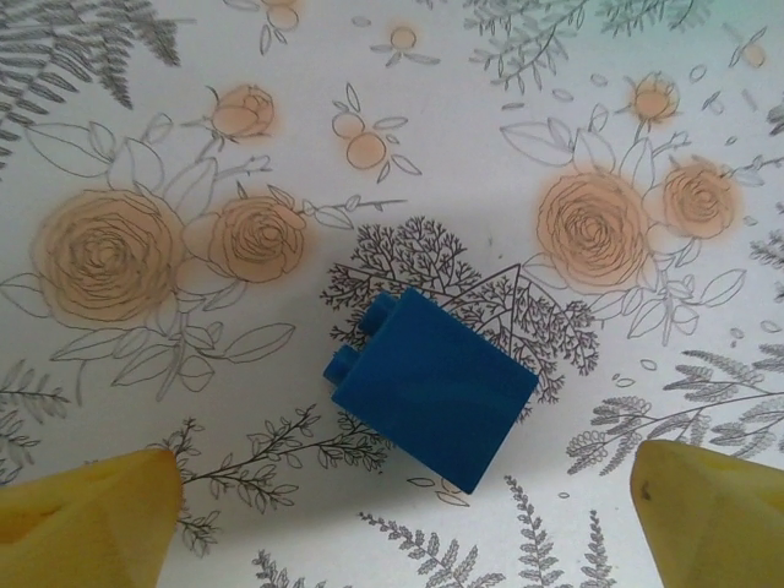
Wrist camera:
Verify: TCP axis passes within 0.02 m of the blue lego. Return a boolean.
Answer: True
How much more must the gripper move forward for its fingers to be level with the blue lego? [m] Number only.
Answer: 0.019
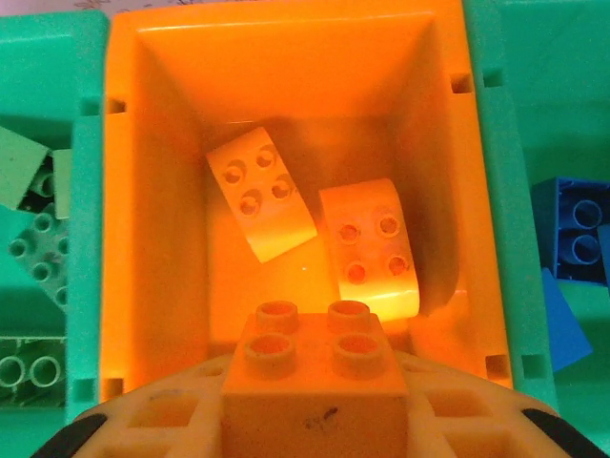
Verify: TCP axis passes within 0.038 m of the orange bin at (152,191). Return a boolean.
Answer: False
How much more must the gripper move forward for its fingers to be level with the orange bin at (152,191)? [m] Number only.
Answer: 0.054
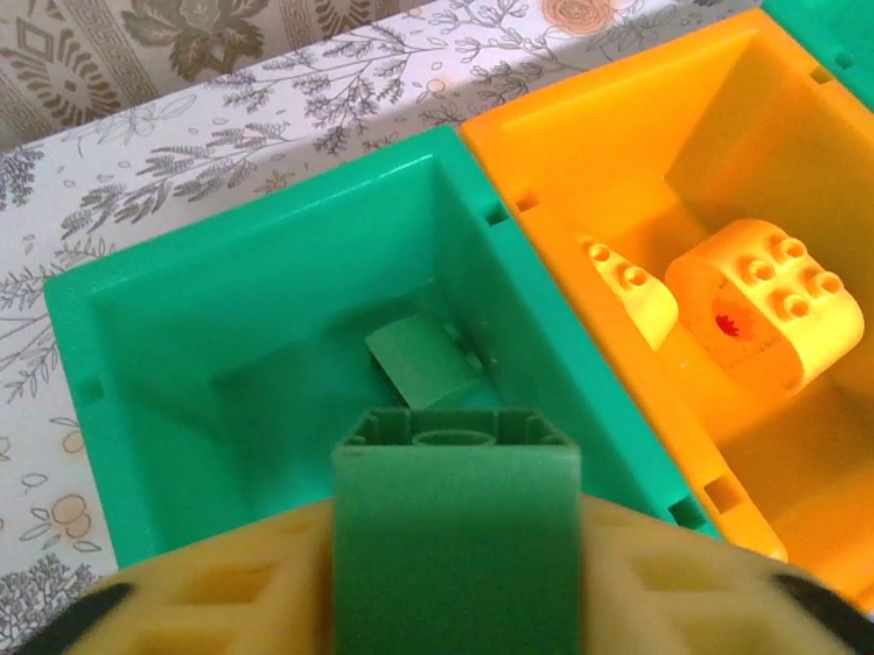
How much more must the gripper move forward for its fingers to be level with the rounded orange brick at (765,307)? [m] Number only.
Answer: 0.095
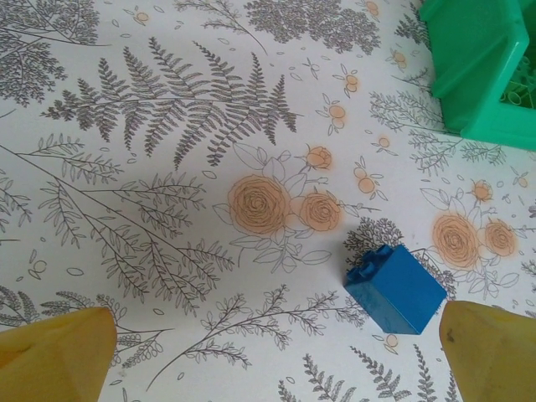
How much more must the gripper move forward for its fingers to be level with the lone blue brick? [m] Number only.
Answer: 0.068
